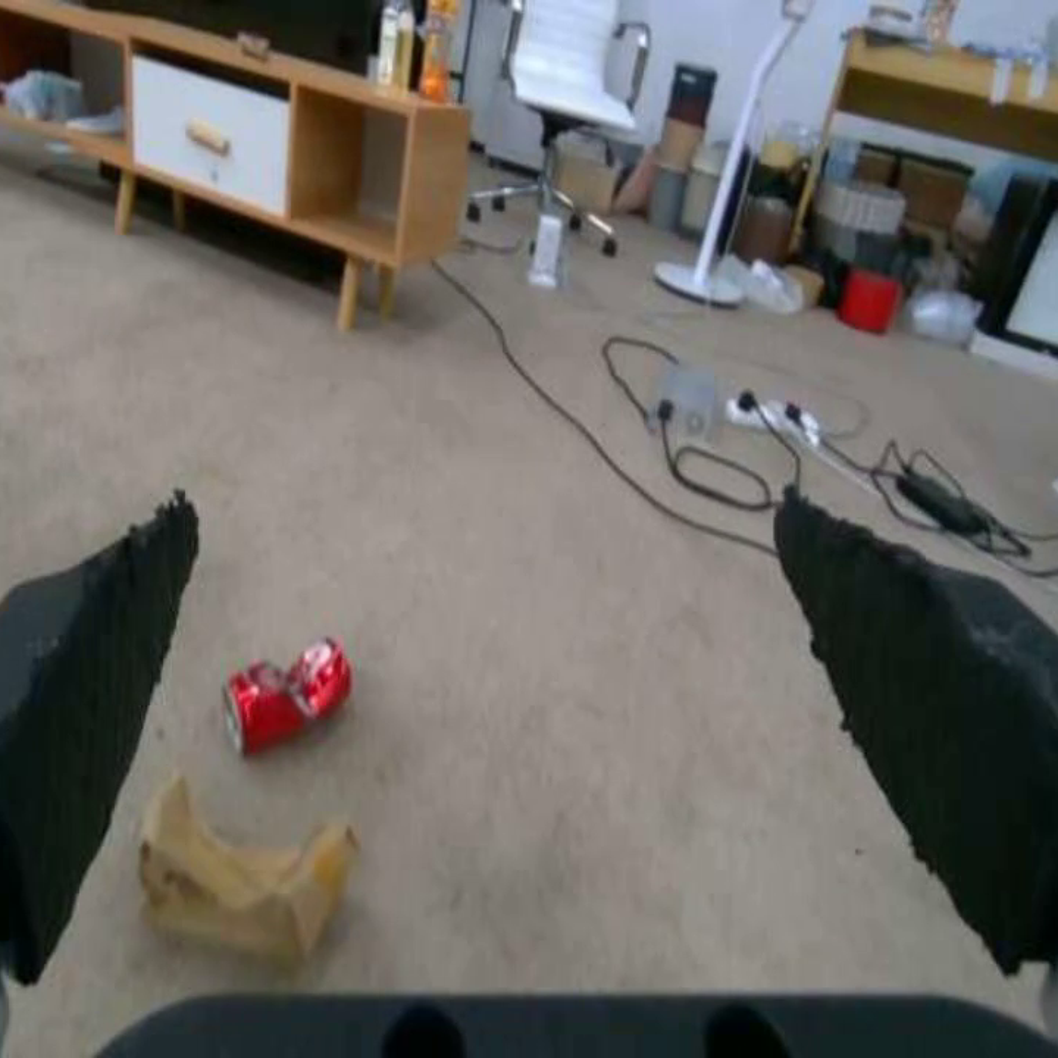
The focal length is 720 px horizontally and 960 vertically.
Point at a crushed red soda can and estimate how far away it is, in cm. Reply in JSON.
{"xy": [287, 692], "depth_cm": 68.8}
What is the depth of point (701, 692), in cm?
89.0
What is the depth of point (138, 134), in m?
1.695
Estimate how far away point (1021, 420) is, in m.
2.134
